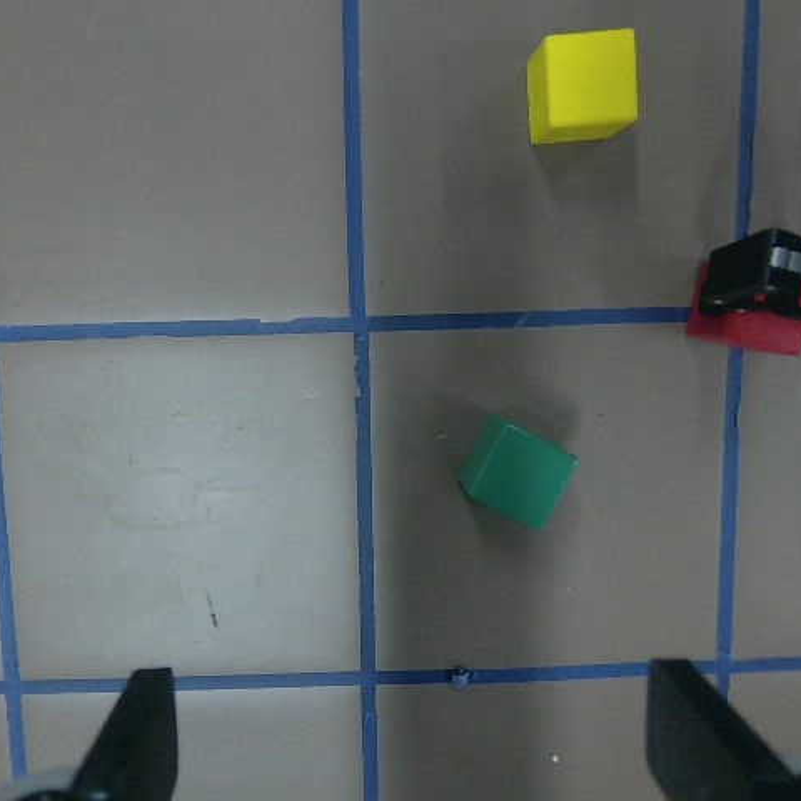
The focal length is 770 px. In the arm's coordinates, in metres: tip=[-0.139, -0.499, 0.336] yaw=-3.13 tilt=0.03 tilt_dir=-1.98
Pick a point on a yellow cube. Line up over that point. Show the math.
Yellow cube: pixel (579, 74)
Spot straight below the gripper: (362, 446)
Gap right in the picture ≈ 0.122 m
Gap up in the picture ≈ 0.212 m
Picture right, in the arm's axes = (cos(yaw), sin(yaw)) = (cos(-3.13), sin(-3.13)) = (-1.000, -0.012)
Picture up, in the arm's axes = (-sin(yaw), cos(yaw)) = (0.012, -1.000)
Move = gap right × picture right + gap up × picture up = 0.122 × (-1.000, -0.012) + 0.212 × (0.012, -1.000) = (-0.119, -0.213) m
Target = tip + move = (-0.139, -0.499) + (-0.119, -0.213) = (-0.258, -0.712) m
Length of the move = √((-0.119)² + (-0.213)²) = 0.244 m
Lined up already (within 0.02 m)? 0.244 ≥ 0.02, so no
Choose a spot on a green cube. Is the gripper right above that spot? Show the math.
Green cube: pixel (516, 474)
Spot straight below the gripper: (362, 446)
Gap right in the picture ≈ 0.088 m
Gap up in the picture ≈ -0.012 m
Picture right, in the arm's axes = (cos(yaw), sin(yaw)) = (cos(-3.13), sin(-3.13)) = (-1.000, -0.012)
Picture up, in the arm's axes = (-sin(yaw), cos(yaw)) = (0.012, -1.000)
Move = gap right × picture right + gap up × picture up = 0.088 × (-1.000, -0.012) + (-0.012) × (0.012, -1.000) = (-0.088, 0.011) m
Target = tip + move = (-0.139, -0.499) + (-0.088, 0.011) = (-0.227, -0.488) m
Length of the move = √((-0.088)² + 0.011²) = 0.089 m
Lined up (within 0.02 m)? 0.089 ≥ 0.02, so no
